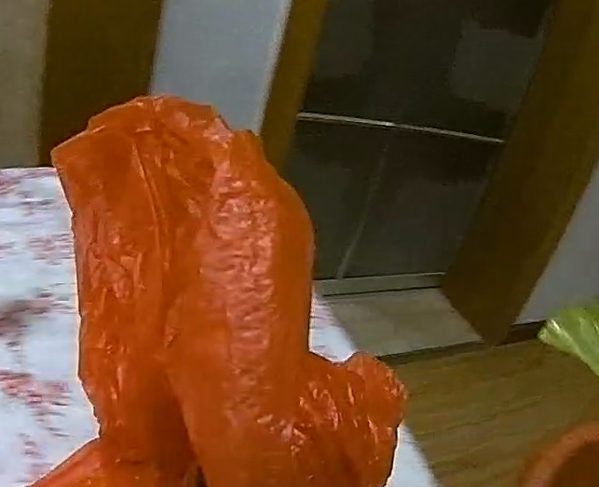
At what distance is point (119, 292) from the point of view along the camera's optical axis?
12.7cm

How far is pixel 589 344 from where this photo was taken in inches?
6.92

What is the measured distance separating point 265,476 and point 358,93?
137.3cm

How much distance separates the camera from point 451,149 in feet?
5.349

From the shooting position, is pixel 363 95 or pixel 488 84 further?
pixel 488 84

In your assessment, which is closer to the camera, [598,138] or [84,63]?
[84,63]

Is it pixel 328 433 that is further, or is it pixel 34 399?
pixel 34 399

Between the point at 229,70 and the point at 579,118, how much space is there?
105.5 cm

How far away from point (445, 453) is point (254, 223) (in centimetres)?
137.3

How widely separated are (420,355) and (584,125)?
2.681 ft

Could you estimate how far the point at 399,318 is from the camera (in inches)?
68.61

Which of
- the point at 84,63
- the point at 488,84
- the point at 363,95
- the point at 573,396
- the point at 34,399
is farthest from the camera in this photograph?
the point at 573,396

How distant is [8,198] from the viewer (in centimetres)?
38.5

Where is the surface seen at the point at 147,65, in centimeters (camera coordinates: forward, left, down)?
(79.7, 21.5, -26.7)

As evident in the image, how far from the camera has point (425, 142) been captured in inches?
61.90

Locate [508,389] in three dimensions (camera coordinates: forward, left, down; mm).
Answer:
(1613, -640, 421)

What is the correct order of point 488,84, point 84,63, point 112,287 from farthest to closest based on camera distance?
point 488,84, point 84,63, point 112,287

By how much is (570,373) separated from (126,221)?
1974mm

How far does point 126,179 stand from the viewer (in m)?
0.132

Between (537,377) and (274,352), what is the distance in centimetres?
184.0

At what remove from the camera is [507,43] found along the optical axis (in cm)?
149.0

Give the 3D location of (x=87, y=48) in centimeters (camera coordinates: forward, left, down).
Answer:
(74.4, 29.1, -28.5)

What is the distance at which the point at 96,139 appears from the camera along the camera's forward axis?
5.54 inches
